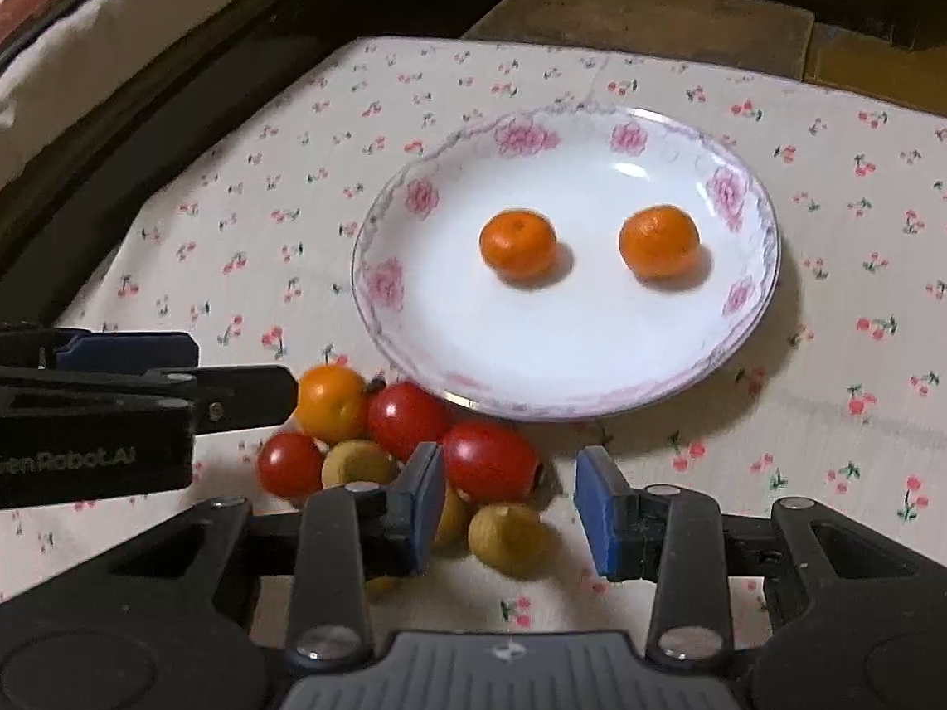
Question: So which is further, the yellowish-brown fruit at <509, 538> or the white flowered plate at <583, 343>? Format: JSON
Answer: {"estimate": "white flowered plate"}

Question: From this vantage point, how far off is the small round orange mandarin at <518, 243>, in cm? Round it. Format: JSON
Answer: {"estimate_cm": 27}

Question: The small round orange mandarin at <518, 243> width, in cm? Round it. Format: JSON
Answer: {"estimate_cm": 3}

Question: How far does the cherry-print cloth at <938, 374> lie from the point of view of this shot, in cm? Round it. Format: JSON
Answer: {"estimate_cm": 22}

